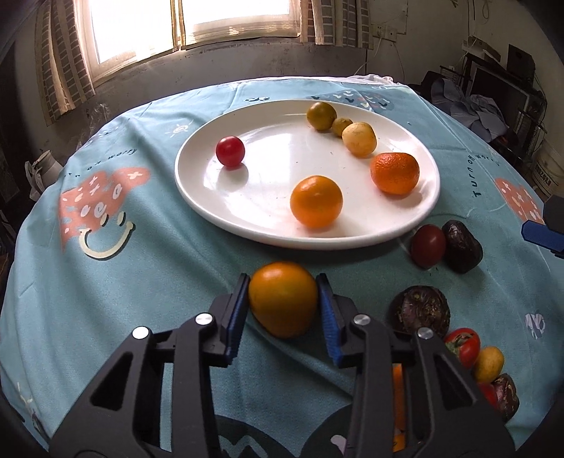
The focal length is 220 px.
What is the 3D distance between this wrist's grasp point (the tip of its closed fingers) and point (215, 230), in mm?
62

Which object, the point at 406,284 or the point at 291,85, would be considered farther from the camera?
the point at 291,85

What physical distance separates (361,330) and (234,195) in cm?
14.6

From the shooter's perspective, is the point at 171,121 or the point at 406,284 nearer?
the point at 406,284

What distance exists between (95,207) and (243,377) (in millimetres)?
231

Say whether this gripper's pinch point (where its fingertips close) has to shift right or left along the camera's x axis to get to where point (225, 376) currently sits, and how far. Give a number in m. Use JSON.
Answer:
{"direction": "left", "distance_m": 0.031}

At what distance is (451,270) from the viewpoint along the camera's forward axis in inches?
5.02

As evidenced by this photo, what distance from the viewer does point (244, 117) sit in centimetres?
25.7

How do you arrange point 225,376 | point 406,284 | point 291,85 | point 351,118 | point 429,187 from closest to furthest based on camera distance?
point 225,376, point 406,284, point 429,187, point 351,118, point 291,85

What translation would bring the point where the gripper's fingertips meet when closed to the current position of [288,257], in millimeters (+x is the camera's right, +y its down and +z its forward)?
(5, -12, 12)

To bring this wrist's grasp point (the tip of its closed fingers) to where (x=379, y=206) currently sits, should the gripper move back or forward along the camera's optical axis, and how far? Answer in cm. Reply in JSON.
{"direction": "forward", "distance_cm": 3.6}

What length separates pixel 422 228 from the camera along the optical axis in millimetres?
134

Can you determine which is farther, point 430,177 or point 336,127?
point 336,127

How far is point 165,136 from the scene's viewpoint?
0.267 m

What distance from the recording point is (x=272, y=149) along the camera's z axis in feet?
0.754

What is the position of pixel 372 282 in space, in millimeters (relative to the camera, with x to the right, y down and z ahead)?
(59, 39, 130)

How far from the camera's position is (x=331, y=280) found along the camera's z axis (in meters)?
0.133

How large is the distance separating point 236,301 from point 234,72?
3.412 ft

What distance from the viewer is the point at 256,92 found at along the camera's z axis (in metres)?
0.414

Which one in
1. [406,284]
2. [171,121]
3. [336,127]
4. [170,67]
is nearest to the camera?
[406,284]

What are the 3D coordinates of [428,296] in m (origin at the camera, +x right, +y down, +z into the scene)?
(0.088, 0.044, 0.103)

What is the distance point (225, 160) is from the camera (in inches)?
7.73

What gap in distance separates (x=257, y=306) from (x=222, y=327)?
0.029 metres

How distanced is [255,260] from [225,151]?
0.368ft

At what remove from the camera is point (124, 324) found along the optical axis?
0.107 m

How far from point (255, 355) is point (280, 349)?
0.014 metres

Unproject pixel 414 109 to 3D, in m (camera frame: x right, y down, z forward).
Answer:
(0.260, -0.225, 0.324)
